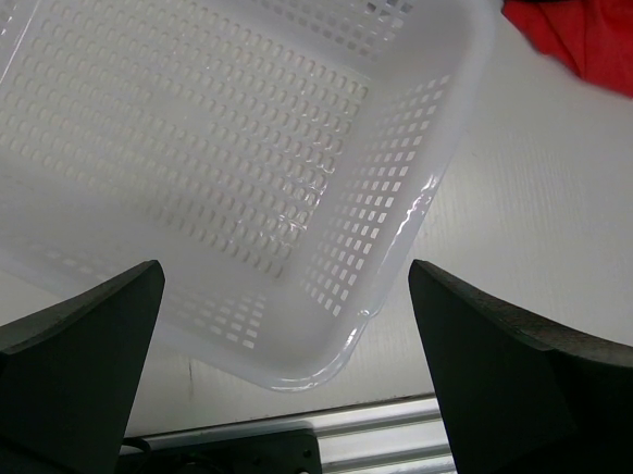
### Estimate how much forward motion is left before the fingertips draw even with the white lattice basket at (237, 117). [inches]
7.5 in

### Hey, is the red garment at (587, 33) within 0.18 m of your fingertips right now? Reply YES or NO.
NO

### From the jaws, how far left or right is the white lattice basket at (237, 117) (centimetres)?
4.0 cm to the left

